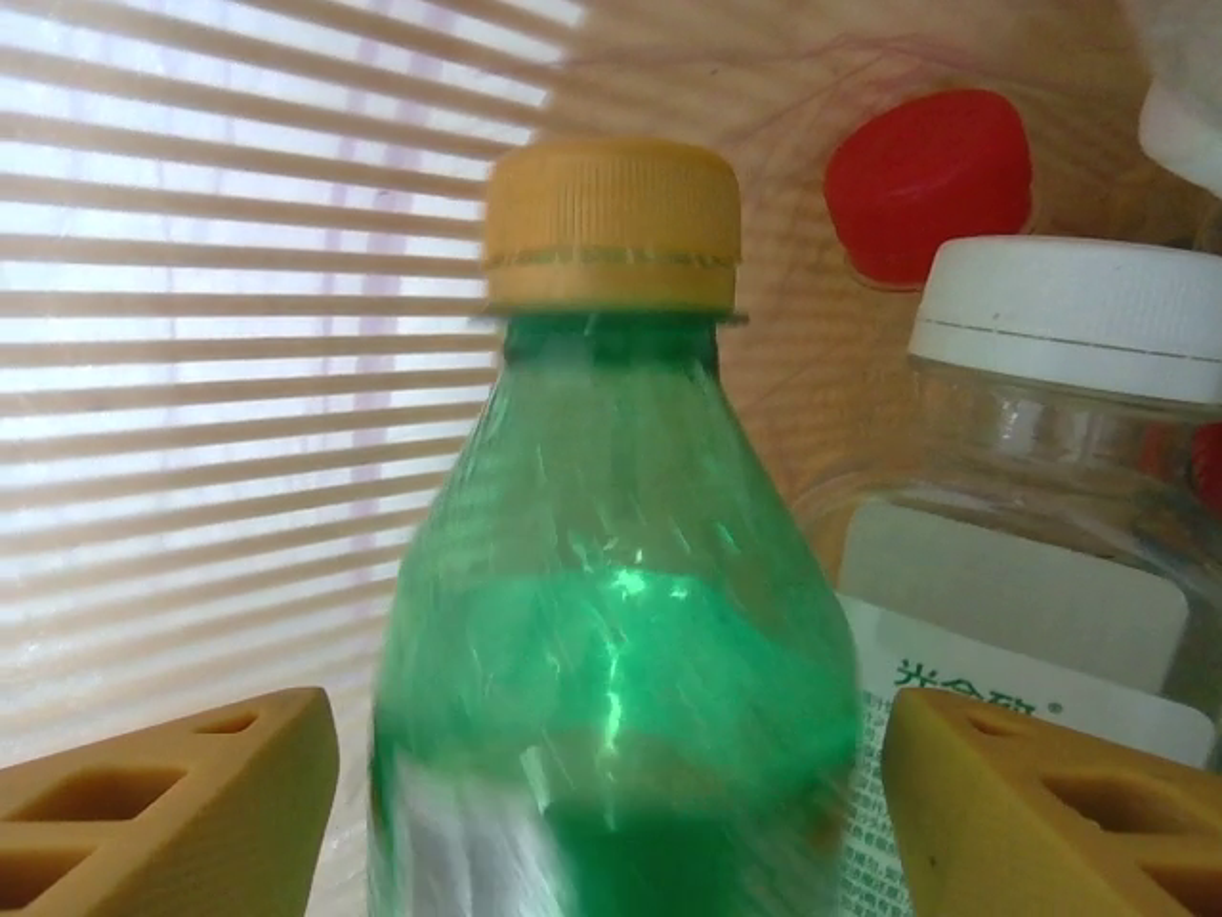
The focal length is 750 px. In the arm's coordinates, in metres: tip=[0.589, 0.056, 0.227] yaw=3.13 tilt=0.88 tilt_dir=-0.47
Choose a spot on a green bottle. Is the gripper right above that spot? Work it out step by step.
Green bottle: pixel (611, 612)
Where the gripper would land: (612, 725)
Offset right in the picture ≈ 0.012 m
Offset up in the picture ≈ 0.020 m
Picture right, in the arm's axes = (cos(yaw), sin(yaw)) = (cos(3.13), sin(3.13)) = (-1.000, 0.012)
Picture up, in the arm's axes = (-sin(yaw), cos(yaw)) = (-0.012, -1.000)
Move = offset right × picture right + offset up × picture up = 0.012 × (-1.000, 0.012) + 0.020 × (-0.012, -1.000) = (-0.012, -0.020) m
Target = tip + move = (0.589, 0.056) + (-0.012, -0.020) = (0.577, 0.036) m
Distance to move = √((-0.012)² + (-0.020)²) = 0.023 m
Lined up (within 0.02 m)? 0.023 ≥ 0.02, so no
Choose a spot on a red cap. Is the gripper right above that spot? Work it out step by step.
Red cap: pixel (930, 182)
Where the gripper would land: (612, 725)
Offset right in the picture ≈ 0.007 m
Offset up in the picture ≈ 0.074 m
Picture right, in the arm's axes = (cos(yaw), sin(yaw)) = (cos(3.13), sin(3.13)) = (-1.000, 0.012)
Picture up, in the arm's axes = (-sin(yaw), cos(yaw)) = (-0.012, -1.000)
Move = offset right × picture right + offset up × picture up = 0.007 × (-1.000, 0.012) + 0.074 × (-0.012, -1.000) = (-0.008, -0.074) m
Target = tip + move = (0.589, 0.056) + (-0.008, -0.074) = (0.581, -0.018) m
Distance to move = √((-0.008)² + (-0.074)²) = 0.074 m
Lined up (within 0.02 m)? 0.074 ≥ 0.02, so no
